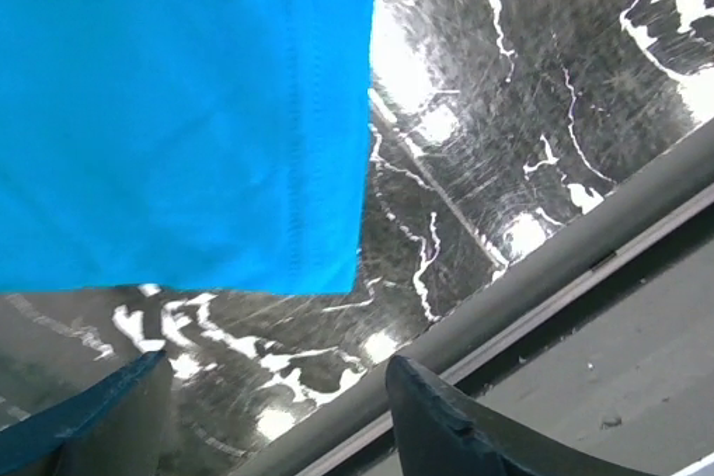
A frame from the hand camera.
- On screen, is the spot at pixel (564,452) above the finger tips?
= no
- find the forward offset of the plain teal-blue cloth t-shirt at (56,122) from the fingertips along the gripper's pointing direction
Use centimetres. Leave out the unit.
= 4.2
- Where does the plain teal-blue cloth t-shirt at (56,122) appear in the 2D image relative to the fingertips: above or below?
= above
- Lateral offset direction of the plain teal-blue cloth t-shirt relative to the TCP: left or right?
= left
